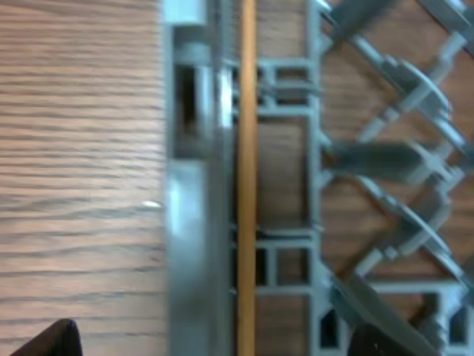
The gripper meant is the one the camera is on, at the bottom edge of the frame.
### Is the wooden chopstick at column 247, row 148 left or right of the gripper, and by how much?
right 1.3 cm

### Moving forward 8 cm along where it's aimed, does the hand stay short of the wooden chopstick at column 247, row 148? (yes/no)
yes

